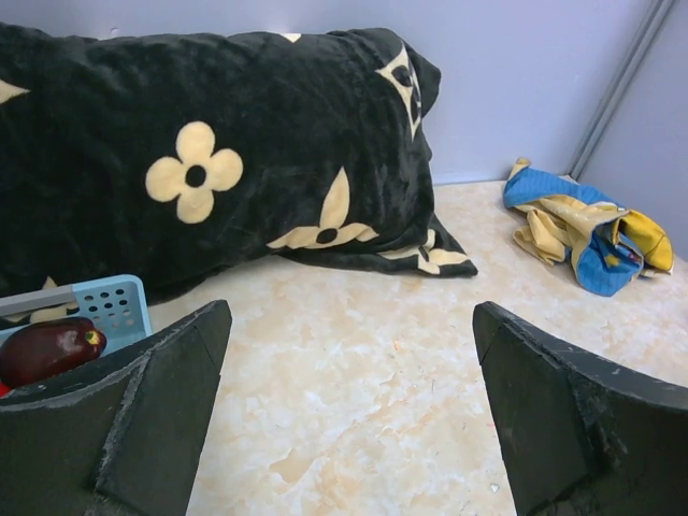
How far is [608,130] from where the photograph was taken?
3.025 feet

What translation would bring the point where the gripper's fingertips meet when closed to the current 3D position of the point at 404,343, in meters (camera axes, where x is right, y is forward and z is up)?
(0.069, 0.385, -0.089)

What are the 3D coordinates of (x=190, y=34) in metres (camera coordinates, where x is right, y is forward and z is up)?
(-0.202, 0.530, 0.285)

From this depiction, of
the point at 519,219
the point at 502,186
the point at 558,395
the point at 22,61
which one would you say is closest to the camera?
the point at 558,395

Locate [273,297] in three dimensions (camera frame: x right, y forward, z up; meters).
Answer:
(-0.102, 0.566, -0.052)

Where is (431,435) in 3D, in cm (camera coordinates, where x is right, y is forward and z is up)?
(8.7, 44.4, -18.8)

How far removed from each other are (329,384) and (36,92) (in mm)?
429

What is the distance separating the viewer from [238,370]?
0.475 meters

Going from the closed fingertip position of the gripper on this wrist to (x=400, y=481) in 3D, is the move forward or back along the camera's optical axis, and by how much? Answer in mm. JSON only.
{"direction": "forward", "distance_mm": 256}

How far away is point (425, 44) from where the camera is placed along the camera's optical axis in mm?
695

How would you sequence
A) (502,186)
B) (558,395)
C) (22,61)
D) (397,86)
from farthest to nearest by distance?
1. (502,186)
2. (397,86)
3. (22,61)
4. (558,395)

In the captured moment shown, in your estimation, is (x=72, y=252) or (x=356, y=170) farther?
(x=356, y=170)

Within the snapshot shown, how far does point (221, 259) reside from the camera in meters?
0.529

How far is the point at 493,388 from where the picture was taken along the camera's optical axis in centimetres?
12.8

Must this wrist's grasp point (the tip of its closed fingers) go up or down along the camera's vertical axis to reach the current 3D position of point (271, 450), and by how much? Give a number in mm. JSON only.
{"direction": "down", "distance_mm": 170}

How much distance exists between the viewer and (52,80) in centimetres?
42.3

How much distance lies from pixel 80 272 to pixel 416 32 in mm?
599

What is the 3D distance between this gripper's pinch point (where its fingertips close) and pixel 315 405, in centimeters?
33.8

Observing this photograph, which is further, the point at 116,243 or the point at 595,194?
the point at 595,194

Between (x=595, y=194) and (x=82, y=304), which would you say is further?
(x=595, y=194)

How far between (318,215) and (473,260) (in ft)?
0.928

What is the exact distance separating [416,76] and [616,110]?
0.528 meters

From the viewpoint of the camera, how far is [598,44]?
0.806m

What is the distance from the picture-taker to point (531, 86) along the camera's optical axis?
2.691ft

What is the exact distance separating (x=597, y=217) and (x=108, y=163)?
683 mm

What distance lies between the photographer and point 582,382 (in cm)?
8.0

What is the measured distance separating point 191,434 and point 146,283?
0.431 metres
